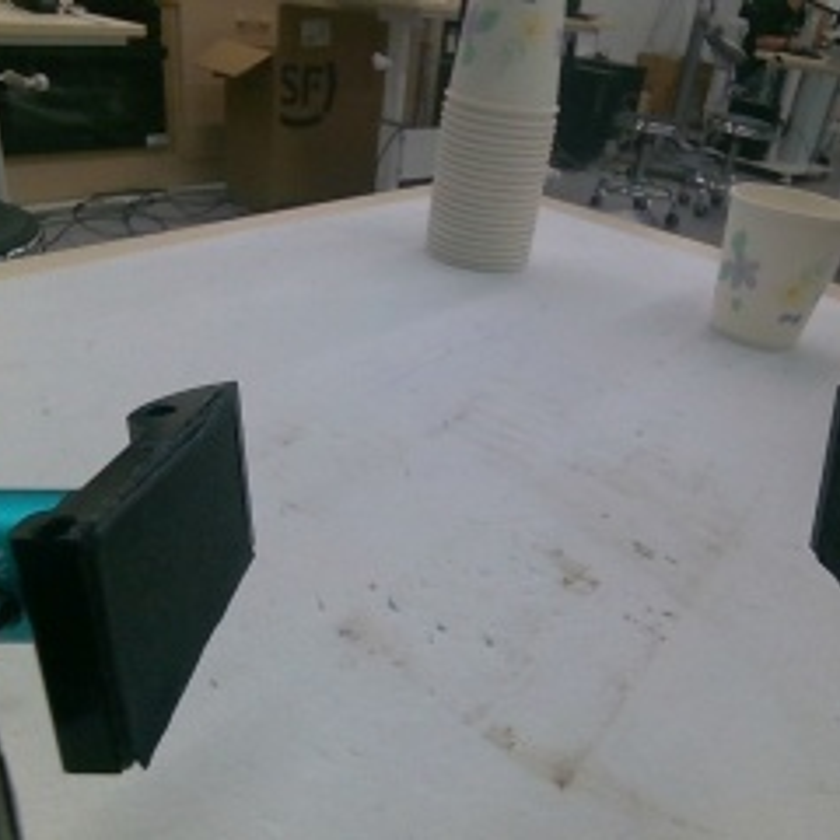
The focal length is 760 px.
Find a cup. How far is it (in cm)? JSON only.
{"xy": [792, 229], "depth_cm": 40.3}
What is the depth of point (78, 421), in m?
0.285
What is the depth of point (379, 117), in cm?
260.9
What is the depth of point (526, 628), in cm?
22.3
